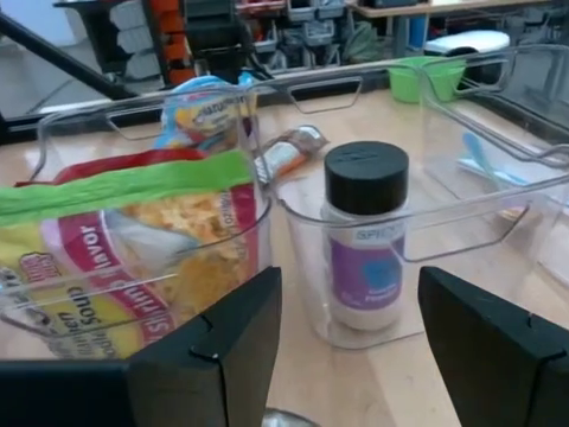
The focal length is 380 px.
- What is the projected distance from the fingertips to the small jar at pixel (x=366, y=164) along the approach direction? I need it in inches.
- approximately 3.8 in
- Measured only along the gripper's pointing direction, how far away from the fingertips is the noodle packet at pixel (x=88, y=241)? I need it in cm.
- approximately 4.1 cm
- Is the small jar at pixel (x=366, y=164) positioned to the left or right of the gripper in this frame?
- right
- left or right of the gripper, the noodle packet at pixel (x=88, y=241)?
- left
